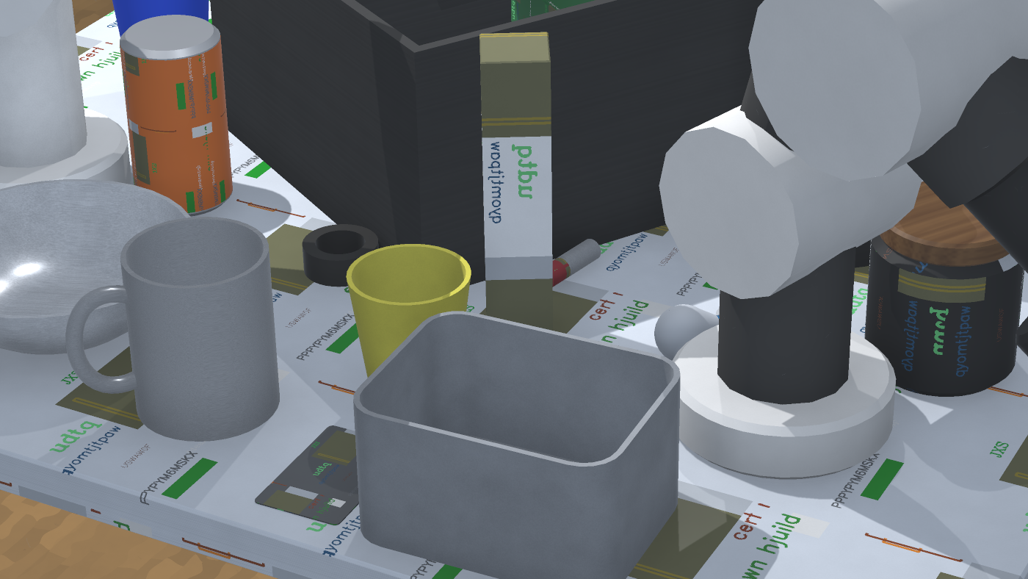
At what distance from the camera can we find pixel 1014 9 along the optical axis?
3.679ft

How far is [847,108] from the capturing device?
1.115m

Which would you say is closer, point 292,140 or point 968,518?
point 968,518

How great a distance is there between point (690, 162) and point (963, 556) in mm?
255

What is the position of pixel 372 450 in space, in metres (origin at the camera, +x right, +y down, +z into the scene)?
(-0.074, 0.085, 1.308)

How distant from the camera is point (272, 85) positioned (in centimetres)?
168.8

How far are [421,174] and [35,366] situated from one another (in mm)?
261

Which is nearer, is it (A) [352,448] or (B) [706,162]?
(B) [706,162]

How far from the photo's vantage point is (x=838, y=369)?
1394 millimetres

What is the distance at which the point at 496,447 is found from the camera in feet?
4.164

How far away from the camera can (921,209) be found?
1.443m

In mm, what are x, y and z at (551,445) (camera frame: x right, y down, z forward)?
(21, 88, 1403)

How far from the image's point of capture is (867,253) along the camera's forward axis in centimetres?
159.0

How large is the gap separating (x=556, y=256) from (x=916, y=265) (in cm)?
27.7

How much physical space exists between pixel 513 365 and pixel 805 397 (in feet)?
0.539

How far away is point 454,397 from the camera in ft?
4.637
